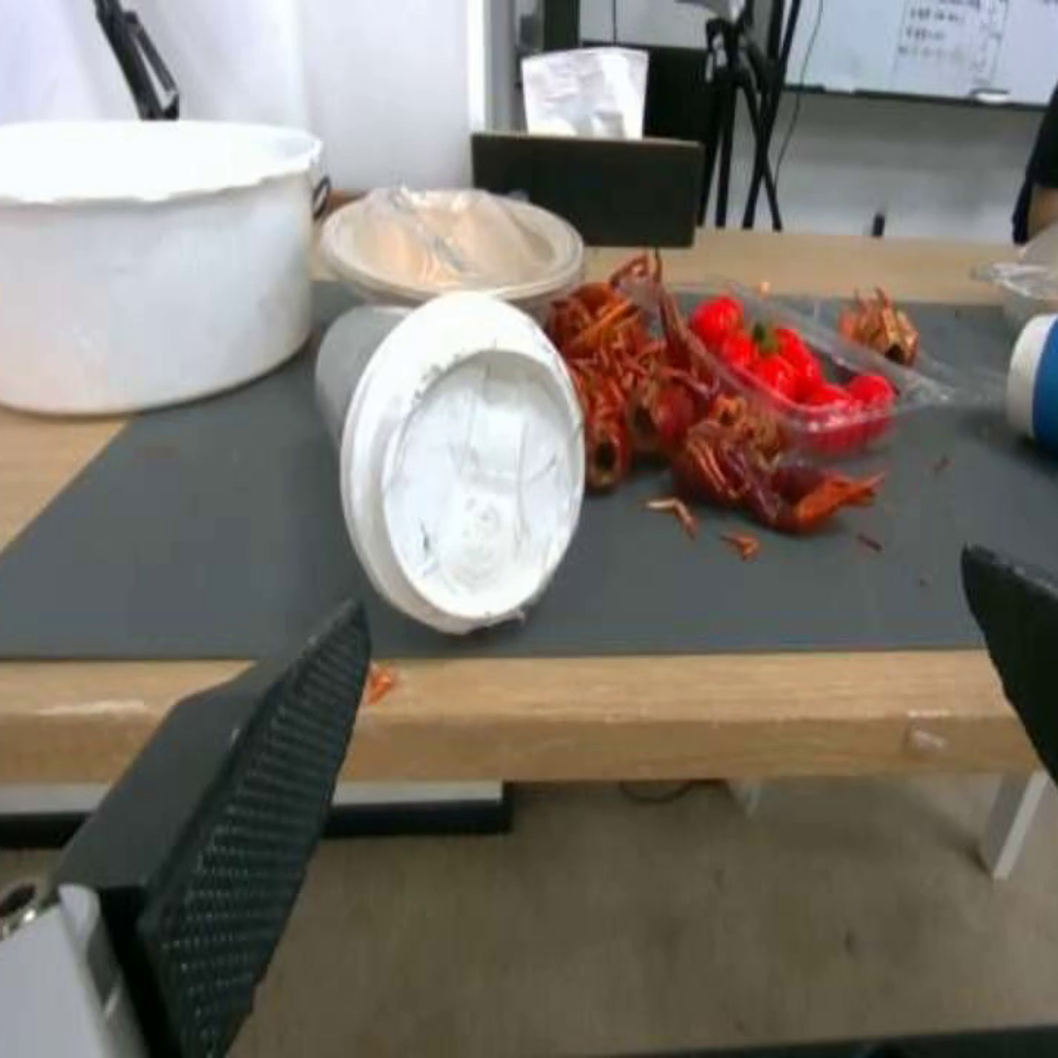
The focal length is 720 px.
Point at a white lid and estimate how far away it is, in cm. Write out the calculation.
Location: (463, 438)
Opposite edges: (343, 462), (582, 462)
Size in pixels = 582 − 343 = 239 px
Physical size ≈ 8.9 cm
Depth = focal length × physical size ÷ size in pixels = 720 × 8.9 ÷ 239 = 26.8 cm
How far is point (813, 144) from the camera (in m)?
2.860
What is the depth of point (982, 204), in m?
3.031
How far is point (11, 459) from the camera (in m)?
0.371
